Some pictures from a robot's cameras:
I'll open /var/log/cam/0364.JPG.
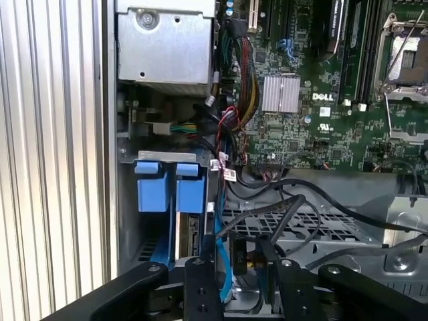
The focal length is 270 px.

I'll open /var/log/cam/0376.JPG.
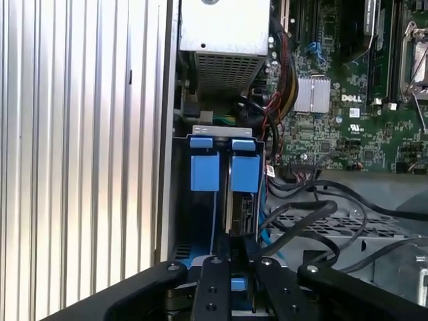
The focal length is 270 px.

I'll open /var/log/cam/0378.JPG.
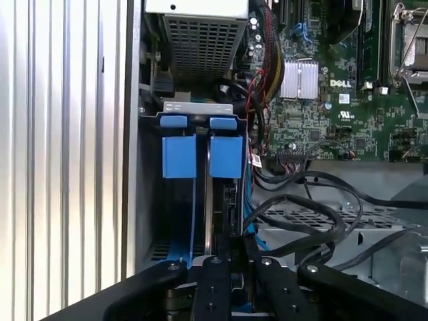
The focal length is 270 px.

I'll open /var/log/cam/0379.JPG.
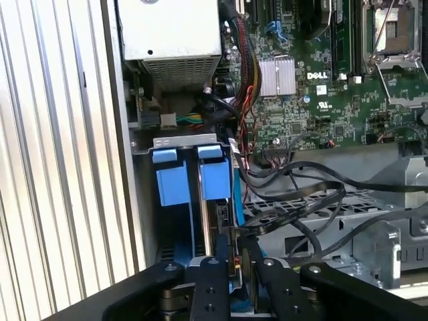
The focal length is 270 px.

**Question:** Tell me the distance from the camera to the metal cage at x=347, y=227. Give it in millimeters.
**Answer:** 267

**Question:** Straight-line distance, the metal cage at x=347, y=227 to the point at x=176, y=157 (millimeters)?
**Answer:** 196

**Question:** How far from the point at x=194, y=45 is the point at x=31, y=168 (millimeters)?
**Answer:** 267

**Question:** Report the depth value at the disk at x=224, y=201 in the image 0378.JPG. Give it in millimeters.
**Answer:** 174

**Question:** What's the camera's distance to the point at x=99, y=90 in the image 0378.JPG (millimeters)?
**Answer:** 312

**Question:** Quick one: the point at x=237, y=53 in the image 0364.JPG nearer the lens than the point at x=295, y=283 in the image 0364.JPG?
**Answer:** No

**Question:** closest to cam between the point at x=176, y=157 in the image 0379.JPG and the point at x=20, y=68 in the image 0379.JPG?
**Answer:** point at x=176, y=157 in the image 0379.JPG

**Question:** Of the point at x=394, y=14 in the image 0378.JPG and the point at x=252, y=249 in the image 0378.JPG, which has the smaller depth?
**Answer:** point at x=252, y=249 in the image 0378.JPG

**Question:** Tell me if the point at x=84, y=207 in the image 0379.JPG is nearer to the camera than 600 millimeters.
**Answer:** Yes

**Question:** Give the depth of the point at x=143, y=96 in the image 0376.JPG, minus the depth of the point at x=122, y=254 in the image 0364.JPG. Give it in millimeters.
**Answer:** 116

